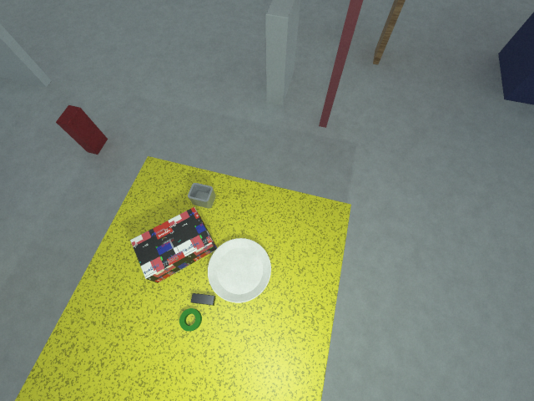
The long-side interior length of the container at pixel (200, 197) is 6.2 centimetres.
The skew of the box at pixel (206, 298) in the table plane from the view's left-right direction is 6 degrees.
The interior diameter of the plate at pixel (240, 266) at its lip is 19.2 centimetres.
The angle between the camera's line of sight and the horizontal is 65 degrees.
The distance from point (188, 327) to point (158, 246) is 24.7 centimetres.
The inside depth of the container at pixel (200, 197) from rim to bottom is 5.1 centimetres.
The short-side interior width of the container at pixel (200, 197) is 4.7 centimetres.
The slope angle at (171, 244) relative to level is 0 degrees.
